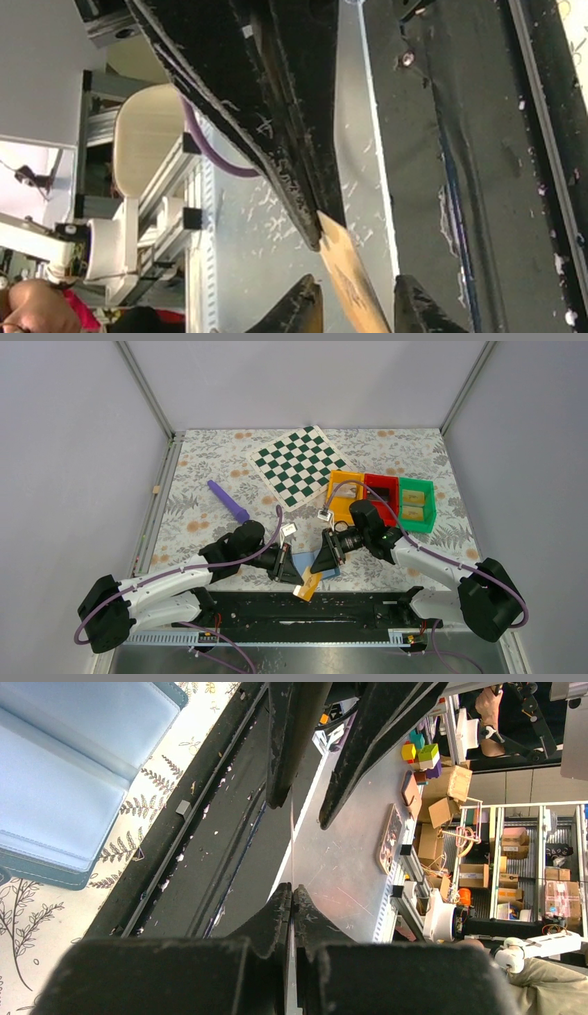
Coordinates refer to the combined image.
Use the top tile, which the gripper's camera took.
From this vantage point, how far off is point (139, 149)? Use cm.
148.0 cm
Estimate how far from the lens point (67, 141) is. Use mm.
2315 mm
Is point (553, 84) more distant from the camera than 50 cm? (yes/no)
No
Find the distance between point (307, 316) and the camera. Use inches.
4.4 in
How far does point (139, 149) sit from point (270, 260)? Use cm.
100.8 cm
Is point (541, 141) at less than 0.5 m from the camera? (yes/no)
Yes
